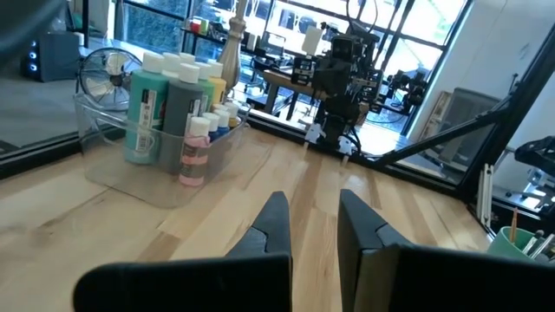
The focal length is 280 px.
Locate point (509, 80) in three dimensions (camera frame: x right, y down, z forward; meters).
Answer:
(2.866, -0.980, 3.457)

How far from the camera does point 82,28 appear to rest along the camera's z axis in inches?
136.57

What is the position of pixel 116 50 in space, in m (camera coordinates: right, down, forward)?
(-1.500, -0.997, 2.566)

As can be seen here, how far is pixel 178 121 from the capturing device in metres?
0.413

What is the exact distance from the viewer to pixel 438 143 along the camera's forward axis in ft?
2.198

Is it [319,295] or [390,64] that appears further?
[390,64]

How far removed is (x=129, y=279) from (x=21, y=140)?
2490 millimetres

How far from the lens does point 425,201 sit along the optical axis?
628 mm

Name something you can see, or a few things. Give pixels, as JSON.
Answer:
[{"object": "thin brush handle", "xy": [513, 227]}]

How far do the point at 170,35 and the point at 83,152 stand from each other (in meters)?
4.363

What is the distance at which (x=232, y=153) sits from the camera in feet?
1.742

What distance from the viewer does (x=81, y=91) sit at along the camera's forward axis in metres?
2.491

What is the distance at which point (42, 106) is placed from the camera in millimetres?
2371

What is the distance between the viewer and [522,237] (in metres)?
0.281

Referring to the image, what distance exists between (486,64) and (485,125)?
3.669 meters

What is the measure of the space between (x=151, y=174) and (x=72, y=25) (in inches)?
165.28

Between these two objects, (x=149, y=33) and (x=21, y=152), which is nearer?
(x=21, y=152)

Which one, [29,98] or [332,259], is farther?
[29,98]
